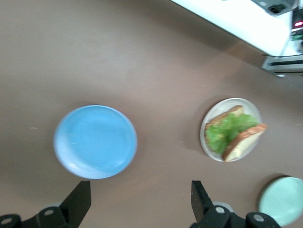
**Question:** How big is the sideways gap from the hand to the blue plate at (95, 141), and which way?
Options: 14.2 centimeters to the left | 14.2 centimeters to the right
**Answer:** 14.2 centimeters to the left

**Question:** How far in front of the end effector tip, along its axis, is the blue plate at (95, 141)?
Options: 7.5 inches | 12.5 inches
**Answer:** 12.5 inches

